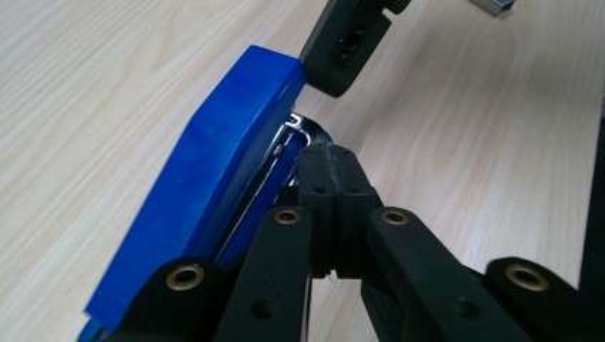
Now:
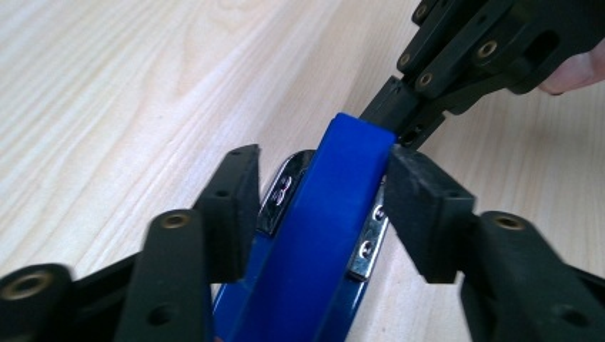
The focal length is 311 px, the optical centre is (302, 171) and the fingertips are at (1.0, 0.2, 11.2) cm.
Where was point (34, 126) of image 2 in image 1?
[37, 95]
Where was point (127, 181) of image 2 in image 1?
[102, 137]
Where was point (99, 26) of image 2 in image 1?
[101, 18]
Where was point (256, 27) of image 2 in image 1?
[232, 10]
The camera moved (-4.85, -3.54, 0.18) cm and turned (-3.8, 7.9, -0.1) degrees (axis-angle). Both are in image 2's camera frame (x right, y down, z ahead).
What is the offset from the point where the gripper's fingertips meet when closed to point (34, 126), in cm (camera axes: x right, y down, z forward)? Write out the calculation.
Match in image 1: (37, 95)
Lens distortion: small
Without the rotation = (37, 95) rotated by (3.8, -7.9, 0.1) degrees = (-54, 59)
Disparity in x = -54 - 34 = -88 px
Pixels from centre = -54 - 302 = -356 px
Depth = (focal length * move right - pixels from centre * move ahead) / disparity = (311 * (-4.85) - (-356) * 0.18) / (-88) = (-1508.35 - (-64.08)) / (-88) = -1444.27 / (-88) = 16.4 cm
Right of the camera: about -14.3 cm
Down from the camera: about -2.4 cm
Offset = (right, down, depth) - fingertips = (-14.3, -2.4, 16.4) - (1.0, 0.2, 11.2) = (-15.3, -2.6, 5.2) cm
Is that point where the fingertips would close? no
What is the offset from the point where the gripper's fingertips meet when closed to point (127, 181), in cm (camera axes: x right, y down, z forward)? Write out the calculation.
Match in image 1: (102, 137)
Lens distortion: small
Without the rotation = (102, 137) rotated by (3.8, -7.9, 0.1) degrees = (33, 111)
Disparity in x = 33 - 127 = -94 px
Pixels from centre = 33 - 302 = -269 px
Depth = (focal length * move right - pixels from centre * move ahead) / disparity = (311 * (-4.85) - (-269) * 0.18) / (-94) = (-1508.35 - (-48.42)) / (-94) = -1459.93 / (-94) = 15.5 cm
Right of the camera = (x - centre x) * depth / focal length = (127 - 302) * 15.5 / 311 = -8.7 cm
Down from the camera = (y - centre y) * depth / focal length = (181 - 171) * 15.5 / 311 = 0.5 cm
Offset = (right, down, depth) - fingertips = (-8.7, 0.5, 15.5) - (1.0, 0.2, 11.2) = (-9.7, 0.3, 4.3) cm
Is that point where the fingertips would close? no
